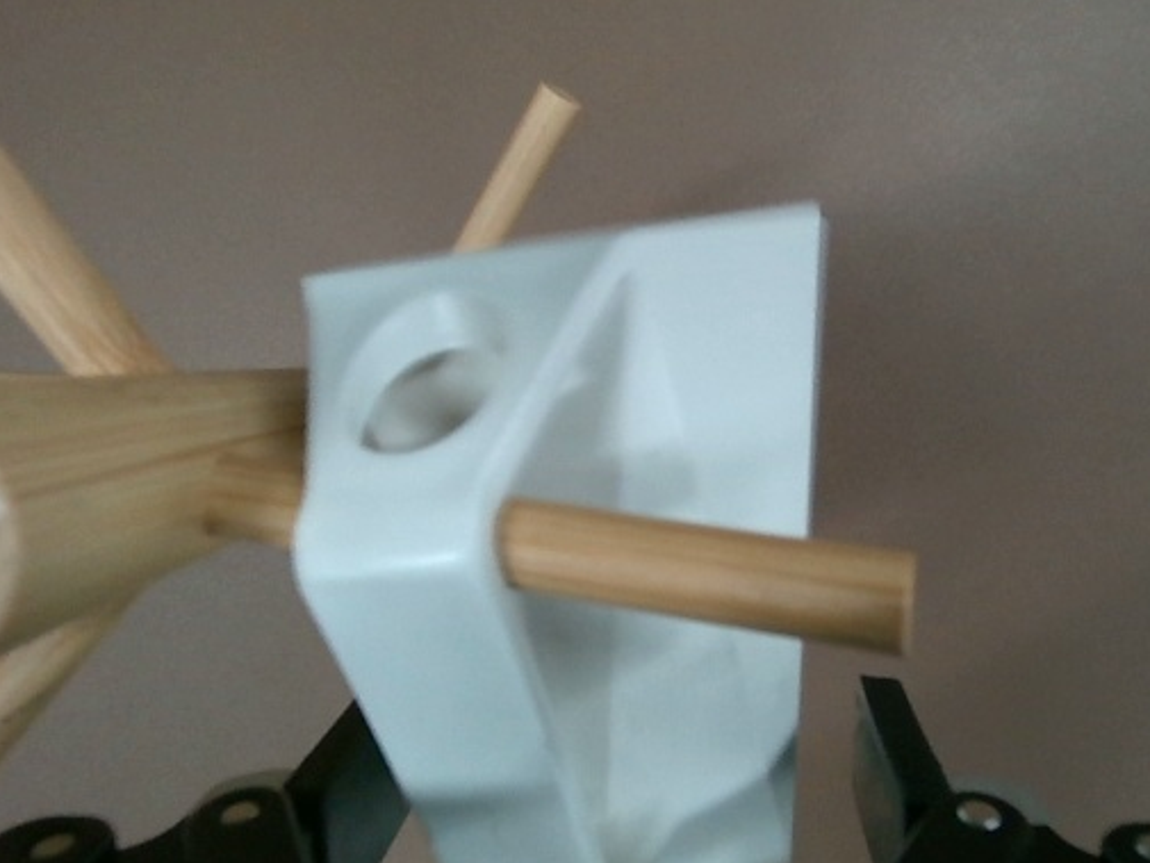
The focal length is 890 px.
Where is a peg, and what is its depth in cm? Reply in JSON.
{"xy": [707, 570], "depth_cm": 8.7}
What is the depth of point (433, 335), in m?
0.11
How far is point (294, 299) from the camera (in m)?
0.35
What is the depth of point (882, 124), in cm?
36.3
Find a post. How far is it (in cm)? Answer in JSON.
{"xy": [115, 479], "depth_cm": 8.2}
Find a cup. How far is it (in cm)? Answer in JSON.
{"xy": [461, 661], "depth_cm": 9.8}
